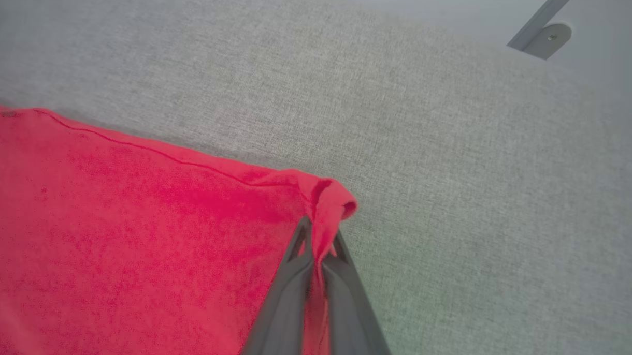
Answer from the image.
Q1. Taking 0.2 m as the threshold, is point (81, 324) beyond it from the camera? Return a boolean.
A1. False

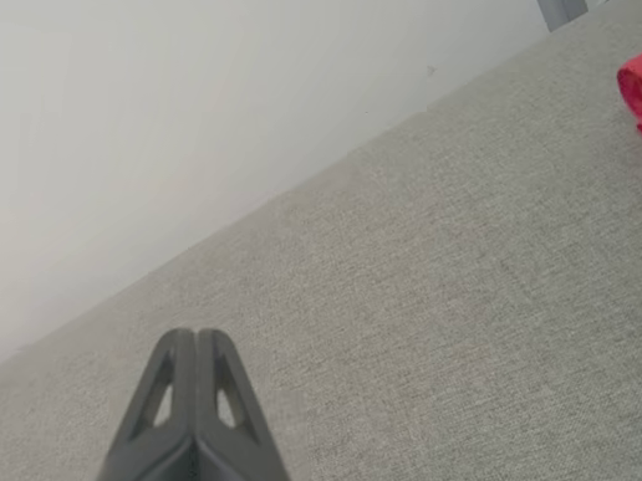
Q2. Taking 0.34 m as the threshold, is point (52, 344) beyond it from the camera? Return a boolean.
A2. True

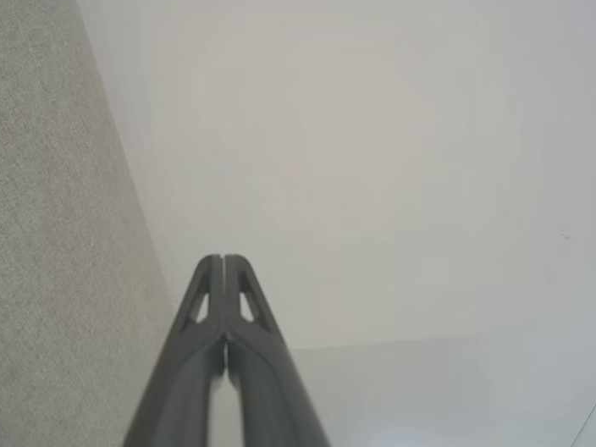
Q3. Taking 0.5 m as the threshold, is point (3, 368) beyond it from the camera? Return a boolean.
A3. False

